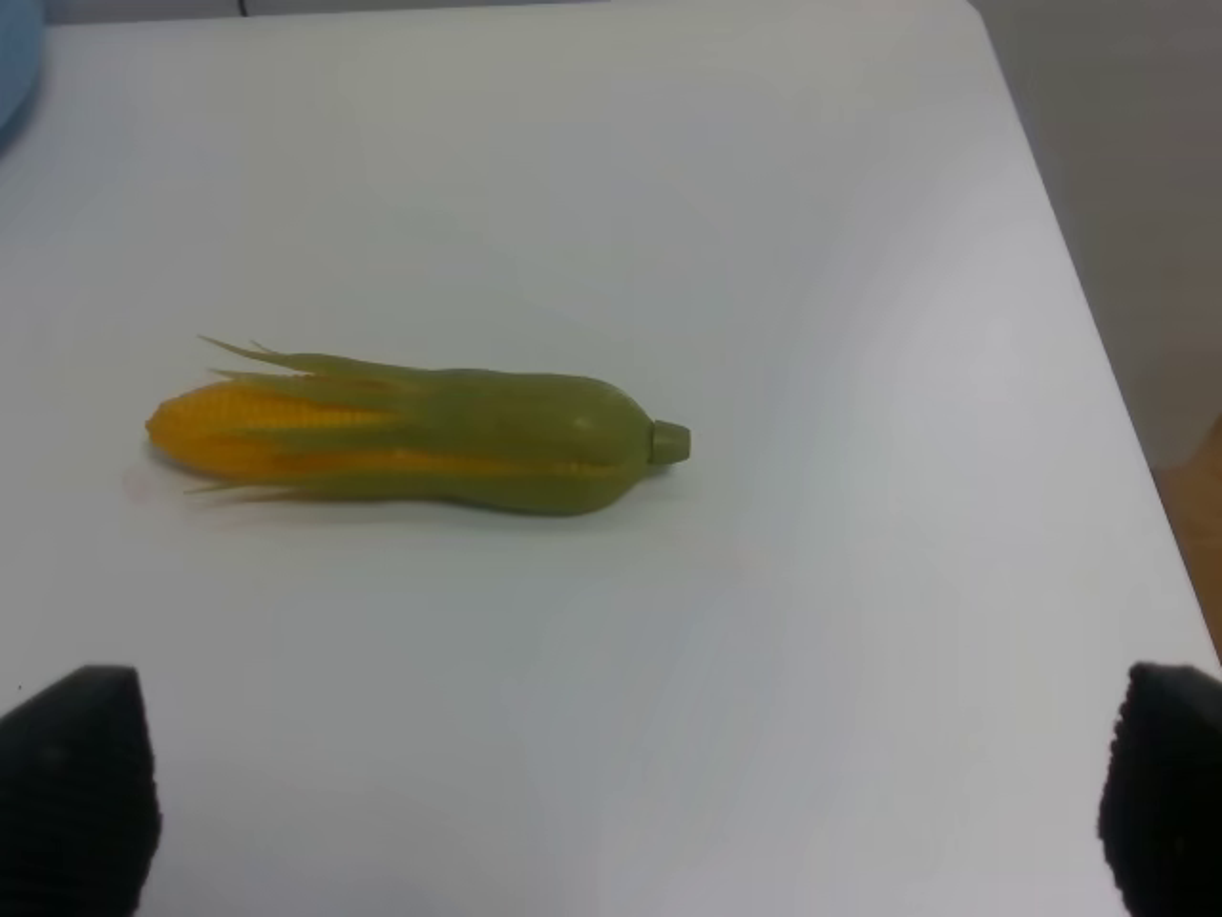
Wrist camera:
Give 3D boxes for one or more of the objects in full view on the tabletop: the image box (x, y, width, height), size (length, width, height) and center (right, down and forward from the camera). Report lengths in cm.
yellow corn cob: [147, 344, 542, 170]; [19.4, 4.4, 4.0]; [-7.1, -0.8, 43.7] cm

